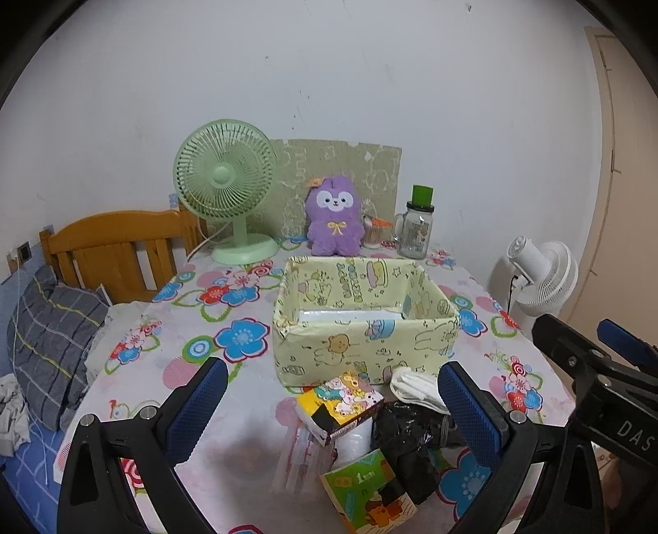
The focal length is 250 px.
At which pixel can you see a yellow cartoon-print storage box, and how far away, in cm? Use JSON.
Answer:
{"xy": [366, 345], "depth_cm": 24.1}

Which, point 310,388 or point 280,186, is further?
point 280,186

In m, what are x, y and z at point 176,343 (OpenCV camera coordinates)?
(-0.230, 0.084, 0.319)

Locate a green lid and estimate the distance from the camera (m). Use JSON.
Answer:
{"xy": [423, 196], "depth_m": 0.556}

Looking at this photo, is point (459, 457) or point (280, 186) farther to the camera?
point (280, 186)

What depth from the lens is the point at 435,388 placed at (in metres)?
0.20

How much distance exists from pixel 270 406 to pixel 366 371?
11.3cm

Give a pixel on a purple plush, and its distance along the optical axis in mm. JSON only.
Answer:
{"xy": [334, 220], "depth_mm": 585}

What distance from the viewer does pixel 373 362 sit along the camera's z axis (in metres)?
0.26

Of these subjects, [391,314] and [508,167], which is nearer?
[391,314]

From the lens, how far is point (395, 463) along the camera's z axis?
0.17 metres

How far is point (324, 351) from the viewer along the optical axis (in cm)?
23.8

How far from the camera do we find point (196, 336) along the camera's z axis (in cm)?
33.8

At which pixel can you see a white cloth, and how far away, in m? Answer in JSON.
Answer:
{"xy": [411, 388], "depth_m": 0.207}

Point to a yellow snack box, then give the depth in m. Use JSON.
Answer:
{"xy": [341, 405], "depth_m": 0.212}

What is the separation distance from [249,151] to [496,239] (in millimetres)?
840

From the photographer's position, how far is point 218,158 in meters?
0.40

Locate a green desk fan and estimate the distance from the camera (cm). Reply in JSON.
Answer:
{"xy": [226, 185], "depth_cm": 42.5}

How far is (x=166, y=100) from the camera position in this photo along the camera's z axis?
18.29 inches

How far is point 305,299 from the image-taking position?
38.0cm

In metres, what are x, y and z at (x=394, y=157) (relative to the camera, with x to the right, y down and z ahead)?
(0.176, -0.364, 0.627)

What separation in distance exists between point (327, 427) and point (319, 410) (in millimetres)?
18

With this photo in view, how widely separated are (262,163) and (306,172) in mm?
225
